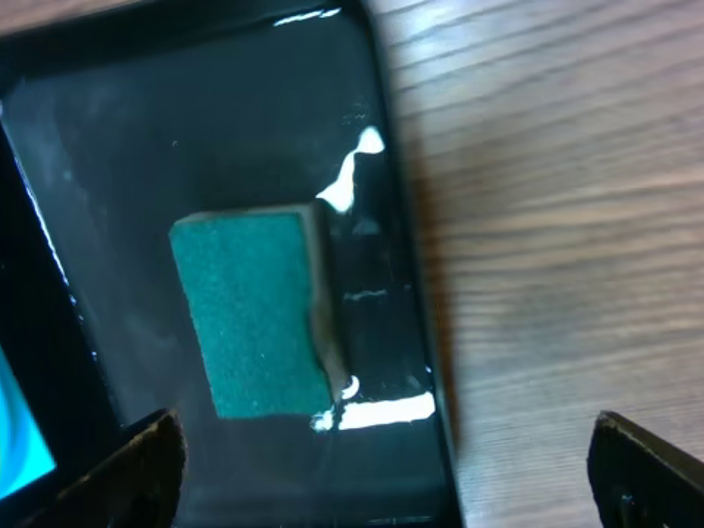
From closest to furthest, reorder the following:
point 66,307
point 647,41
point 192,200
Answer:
point 647,41, point 192,200, point 66,307

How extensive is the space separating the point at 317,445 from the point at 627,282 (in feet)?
0.567

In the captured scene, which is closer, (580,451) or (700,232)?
(700,232)

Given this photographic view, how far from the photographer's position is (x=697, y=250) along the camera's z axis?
0.627ft

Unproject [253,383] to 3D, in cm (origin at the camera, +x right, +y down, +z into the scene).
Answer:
(-4.3, 5.3, 21.2)

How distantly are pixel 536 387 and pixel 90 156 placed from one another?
0.233 metres

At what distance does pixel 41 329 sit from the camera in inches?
9.09

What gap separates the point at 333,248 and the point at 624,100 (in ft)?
0.439

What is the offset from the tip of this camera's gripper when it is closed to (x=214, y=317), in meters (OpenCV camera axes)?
(-0.064, -0.012, 0.110)

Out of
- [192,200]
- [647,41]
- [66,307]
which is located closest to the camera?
[647,41]

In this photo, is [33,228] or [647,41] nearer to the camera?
[647,41]

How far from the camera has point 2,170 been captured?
221mm

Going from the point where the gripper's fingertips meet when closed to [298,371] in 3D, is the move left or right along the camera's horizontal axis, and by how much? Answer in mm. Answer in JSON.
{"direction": "left", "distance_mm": 29}

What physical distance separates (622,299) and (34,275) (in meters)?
0.269

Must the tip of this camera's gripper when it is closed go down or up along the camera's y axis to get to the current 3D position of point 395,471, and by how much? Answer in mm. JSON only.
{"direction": "down", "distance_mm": 76}

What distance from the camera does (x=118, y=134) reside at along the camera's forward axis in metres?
0.216

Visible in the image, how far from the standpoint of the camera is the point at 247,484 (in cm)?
27.1

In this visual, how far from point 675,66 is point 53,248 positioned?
11.18 inches

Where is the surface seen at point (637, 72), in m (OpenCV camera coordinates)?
(0.110, -0.074, 0.175)

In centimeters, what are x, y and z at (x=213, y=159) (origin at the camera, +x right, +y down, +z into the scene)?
(-6.0, -4.6, 21.2)

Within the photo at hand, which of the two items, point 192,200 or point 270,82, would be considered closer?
point 270,82

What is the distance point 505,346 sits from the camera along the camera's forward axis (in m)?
0.220

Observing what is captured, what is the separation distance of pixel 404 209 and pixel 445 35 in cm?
7.0

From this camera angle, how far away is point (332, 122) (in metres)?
0.198

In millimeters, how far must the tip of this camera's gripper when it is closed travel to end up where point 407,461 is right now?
170

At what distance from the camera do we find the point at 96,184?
0.225 meters

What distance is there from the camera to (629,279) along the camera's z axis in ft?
0.656
